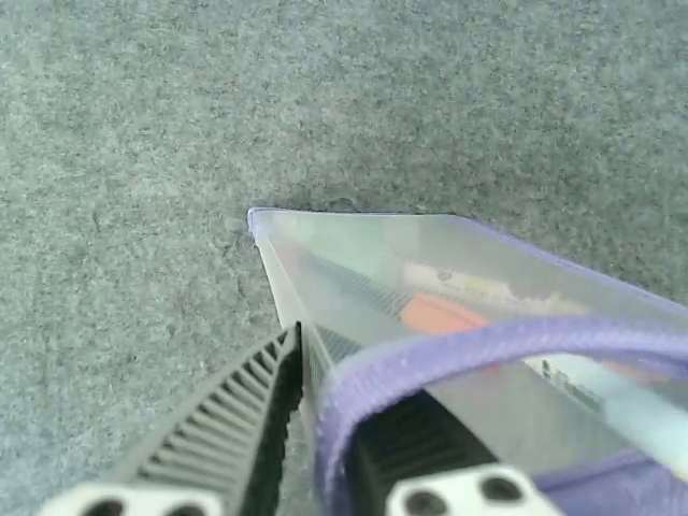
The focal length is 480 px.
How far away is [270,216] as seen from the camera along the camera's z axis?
28.1 cm

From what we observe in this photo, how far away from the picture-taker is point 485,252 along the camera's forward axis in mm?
278

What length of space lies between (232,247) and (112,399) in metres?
0.11

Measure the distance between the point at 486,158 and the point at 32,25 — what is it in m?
0.28

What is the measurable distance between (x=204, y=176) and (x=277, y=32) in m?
0.10

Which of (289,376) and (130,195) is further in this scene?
(130,195)

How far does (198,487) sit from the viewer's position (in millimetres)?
79

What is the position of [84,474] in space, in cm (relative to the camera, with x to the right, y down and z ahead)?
(-14.2, 11.9, 26.8)

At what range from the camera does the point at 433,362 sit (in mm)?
102

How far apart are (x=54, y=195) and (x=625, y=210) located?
13.84 inches

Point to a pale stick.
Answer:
(634, 403)

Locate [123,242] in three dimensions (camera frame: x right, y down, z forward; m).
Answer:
(-0.125, -0.009, 0.278)

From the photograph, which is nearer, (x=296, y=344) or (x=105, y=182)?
(x=296, y=344)

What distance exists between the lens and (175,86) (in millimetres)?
287

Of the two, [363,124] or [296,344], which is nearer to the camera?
[296,344]

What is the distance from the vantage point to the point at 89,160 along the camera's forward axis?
0.913 feet

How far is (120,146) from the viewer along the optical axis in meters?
0.28

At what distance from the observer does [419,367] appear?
0.10 metres
